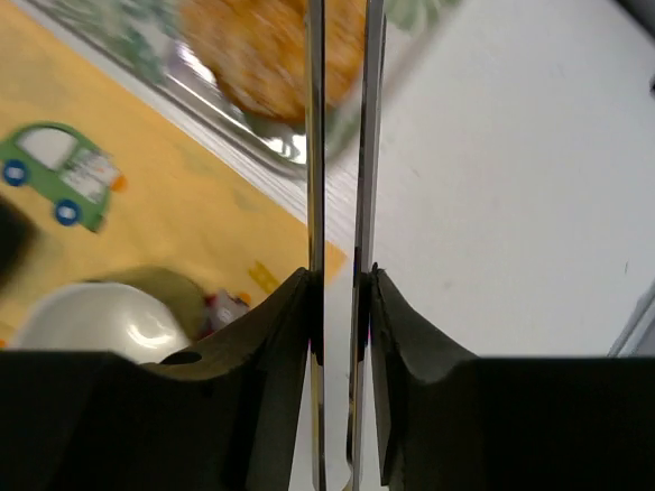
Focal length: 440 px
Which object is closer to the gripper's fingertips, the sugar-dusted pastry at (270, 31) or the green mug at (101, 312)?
The green mug.
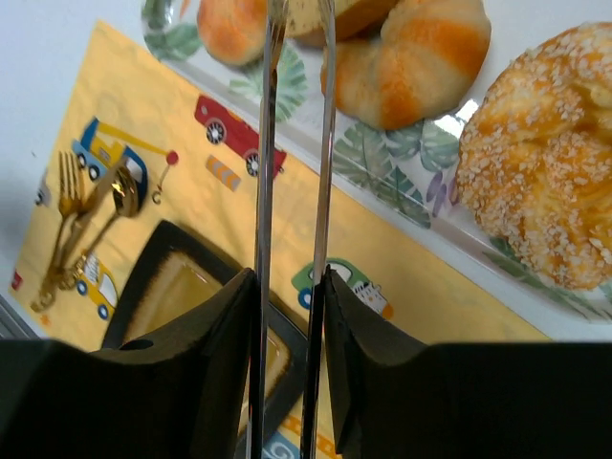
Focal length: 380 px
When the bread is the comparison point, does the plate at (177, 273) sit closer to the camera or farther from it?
Farther.
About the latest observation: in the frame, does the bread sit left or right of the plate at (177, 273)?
Right.
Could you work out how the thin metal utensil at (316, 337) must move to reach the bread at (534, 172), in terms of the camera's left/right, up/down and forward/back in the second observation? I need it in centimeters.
Right: 10 centimeters, up: 7 centimeters, forward: 4 centimeters.
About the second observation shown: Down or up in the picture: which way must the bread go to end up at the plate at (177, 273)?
Down.
